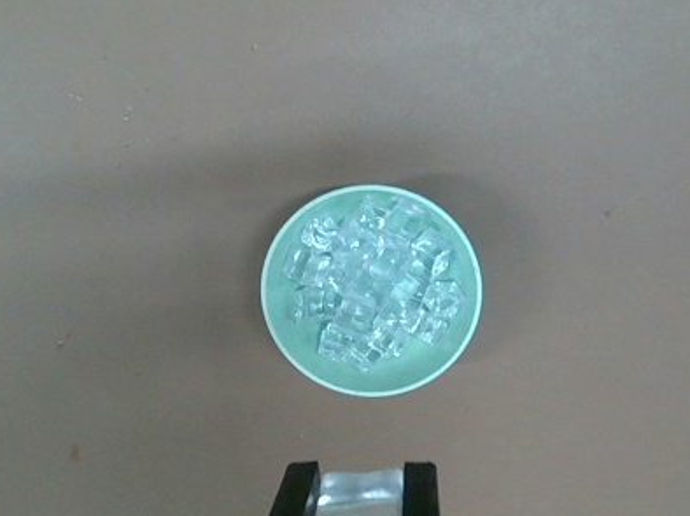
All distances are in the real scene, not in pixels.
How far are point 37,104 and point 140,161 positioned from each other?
2.92 inches

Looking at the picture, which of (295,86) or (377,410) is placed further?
(377,410)

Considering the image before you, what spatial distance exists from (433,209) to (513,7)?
13.9 centimetres

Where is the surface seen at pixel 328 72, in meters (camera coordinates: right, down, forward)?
(-0.010, -0.118, 0.433)

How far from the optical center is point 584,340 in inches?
18.23

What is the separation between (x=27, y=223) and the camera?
1.557ft

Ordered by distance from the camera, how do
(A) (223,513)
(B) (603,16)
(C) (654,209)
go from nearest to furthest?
(B) (603,16) < (C) (654,209) < (A) (223,513)

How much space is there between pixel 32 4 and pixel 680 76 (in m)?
0.412

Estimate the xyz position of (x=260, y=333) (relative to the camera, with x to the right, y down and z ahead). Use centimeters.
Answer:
(-5.8, 5.3, 48.2)

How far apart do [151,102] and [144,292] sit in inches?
5.10

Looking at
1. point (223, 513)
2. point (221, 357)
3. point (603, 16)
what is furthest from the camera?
point (223, 513)

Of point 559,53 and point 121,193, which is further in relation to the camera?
point 121,193

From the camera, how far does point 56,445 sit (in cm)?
51.6

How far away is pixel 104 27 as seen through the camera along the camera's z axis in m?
0.438

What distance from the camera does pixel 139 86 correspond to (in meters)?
0.445

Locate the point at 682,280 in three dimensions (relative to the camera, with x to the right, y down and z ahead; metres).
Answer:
(0.232, 0.016, 0.447)

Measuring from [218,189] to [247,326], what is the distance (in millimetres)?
97

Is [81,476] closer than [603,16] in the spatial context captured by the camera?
No

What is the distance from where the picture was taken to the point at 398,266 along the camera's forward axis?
0.433 m

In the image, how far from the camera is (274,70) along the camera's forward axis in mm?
436

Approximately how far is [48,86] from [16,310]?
157mm

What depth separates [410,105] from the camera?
1.424ft

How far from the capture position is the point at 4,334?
497 millimetres
